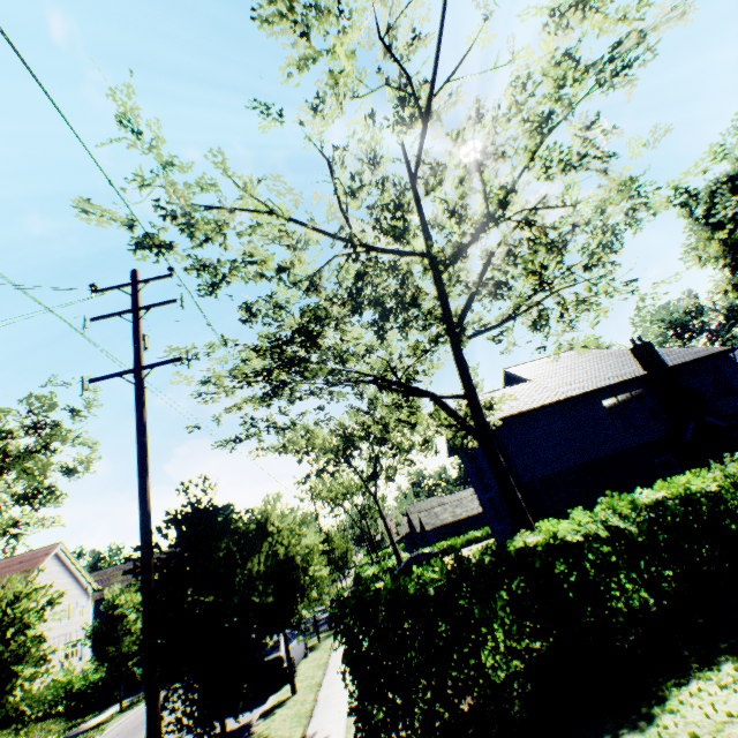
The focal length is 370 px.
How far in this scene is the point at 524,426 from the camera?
20.1 metres

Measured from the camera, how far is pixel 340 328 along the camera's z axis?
11.6m

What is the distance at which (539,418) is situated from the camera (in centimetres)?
2027

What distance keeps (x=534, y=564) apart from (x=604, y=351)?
22702mm

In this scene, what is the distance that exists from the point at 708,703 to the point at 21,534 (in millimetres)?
25587

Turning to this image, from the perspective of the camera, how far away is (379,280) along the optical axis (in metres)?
10.7

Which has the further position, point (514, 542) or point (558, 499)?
point (558, 499)

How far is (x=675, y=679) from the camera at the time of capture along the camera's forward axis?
20.5ft

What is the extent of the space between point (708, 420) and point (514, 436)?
10251 millimetres

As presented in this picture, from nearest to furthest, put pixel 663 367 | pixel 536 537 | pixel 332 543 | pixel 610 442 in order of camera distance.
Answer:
pixel 536 537, pixel 610 442, pixel 663 367, pixel 332 543

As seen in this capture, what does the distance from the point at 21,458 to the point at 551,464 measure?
2851cm

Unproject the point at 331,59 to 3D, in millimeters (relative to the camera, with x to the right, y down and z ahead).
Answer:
(-766, -6329, 7543)

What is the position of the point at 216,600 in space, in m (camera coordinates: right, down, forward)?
(-3.62, 5.48, 8.75)

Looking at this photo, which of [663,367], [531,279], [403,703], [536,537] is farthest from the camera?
[663,367]

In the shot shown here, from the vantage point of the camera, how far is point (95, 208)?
26.5 ft

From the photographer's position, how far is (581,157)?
31.3 ft

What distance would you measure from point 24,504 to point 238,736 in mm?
16190

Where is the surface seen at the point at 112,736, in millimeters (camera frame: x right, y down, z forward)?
(-11429, 16360, 16438)

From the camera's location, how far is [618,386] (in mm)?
21094

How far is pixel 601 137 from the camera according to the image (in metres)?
10.5

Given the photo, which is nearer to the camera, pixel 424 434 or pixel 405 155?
pixel 405 155

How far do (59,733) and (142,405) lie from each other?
967 inches

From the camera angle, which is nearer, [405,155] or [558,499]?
[405,155]
